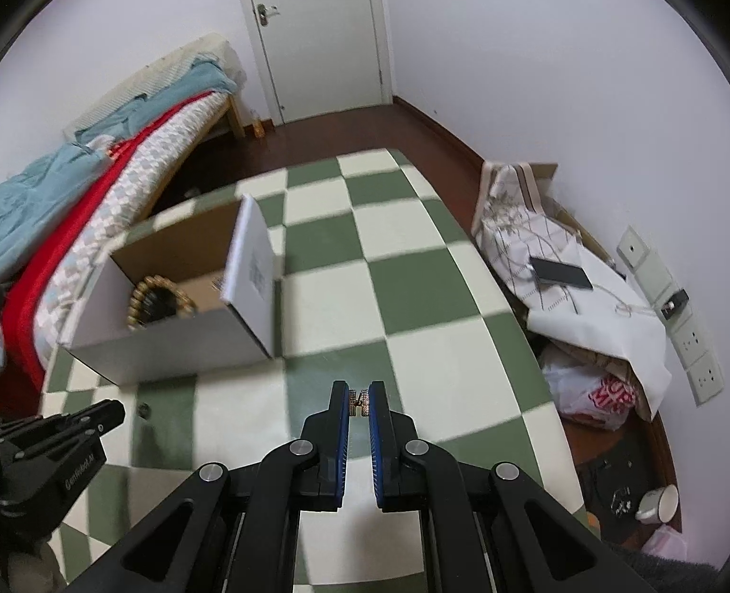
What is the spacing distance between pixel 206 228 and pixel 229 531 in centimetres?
24.4

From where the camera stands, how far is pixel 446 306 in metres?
0.215

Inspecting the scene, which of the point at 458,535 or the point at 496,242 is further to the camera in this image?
the point at 496,242

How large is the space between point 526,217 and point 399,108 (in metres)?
1.730

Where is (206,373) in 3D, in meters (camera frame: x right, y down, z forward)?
(-0.123, 0.059, 0.197)

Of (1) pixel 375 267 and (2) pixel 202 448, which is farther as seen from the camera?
(1) pixel 375 267

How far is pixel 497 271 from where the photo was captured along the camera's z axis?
61.0 centimetres

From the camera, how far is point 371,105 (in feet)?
6.324

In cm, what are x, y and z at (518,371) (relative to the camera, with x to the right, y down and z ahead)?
(10.6, 5.0, 17.7)

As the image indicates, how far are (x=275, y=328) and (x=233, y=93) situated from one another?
190.7 centimetres

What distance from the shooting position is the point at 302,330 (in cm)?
21.4

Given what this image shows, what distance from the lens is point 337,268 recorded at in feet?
0.819

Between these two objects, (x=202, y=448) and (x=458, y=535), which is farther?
(x=202, y=448)

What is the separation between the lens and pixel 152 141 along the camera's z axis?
0.727 metres

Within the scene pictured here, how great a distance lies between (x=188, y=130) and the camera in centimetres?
88.1

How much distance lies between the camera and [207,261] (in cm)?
25.5

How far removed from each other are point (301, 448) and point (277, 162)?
1610mm

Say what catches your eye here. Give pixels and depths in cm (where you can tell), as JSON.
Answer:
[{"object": "white door", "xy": [321, 50]}, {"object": "table", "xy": [407, 286], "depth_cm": 23.0}, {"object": "white wall", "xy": [550, 79]}]
